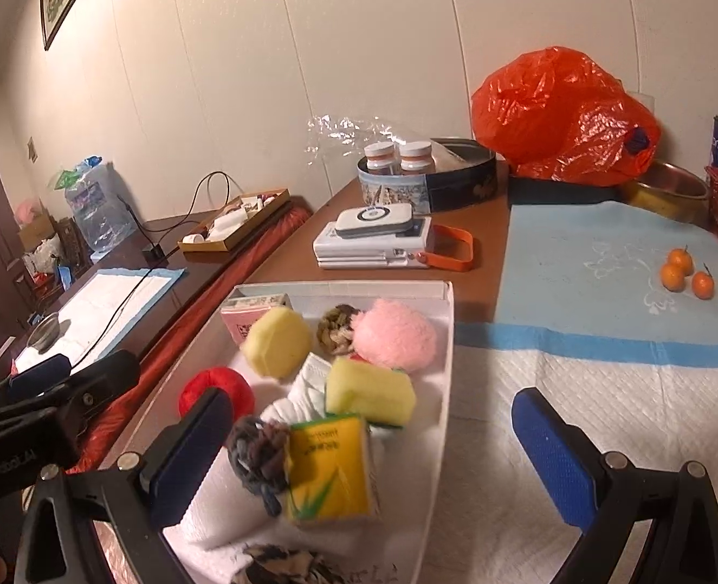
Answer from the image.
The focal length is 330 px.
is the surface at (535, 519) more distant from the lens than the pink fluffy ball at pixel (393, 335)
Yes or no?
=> no
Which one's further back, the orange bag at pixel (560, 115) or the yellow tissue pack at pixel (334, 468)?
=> orange bag
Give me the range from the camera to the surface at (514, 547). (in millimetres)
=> 147
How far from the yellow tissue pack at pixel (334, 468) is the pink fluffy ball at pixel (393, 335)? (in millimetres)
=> 122
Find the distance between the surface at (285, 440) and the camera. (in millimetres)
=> 185
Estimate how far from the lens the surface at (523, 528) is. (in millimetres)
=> 156
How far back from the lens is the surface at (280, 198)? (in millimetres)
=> 895
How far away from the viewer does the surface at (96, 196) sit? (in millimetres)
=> 1145
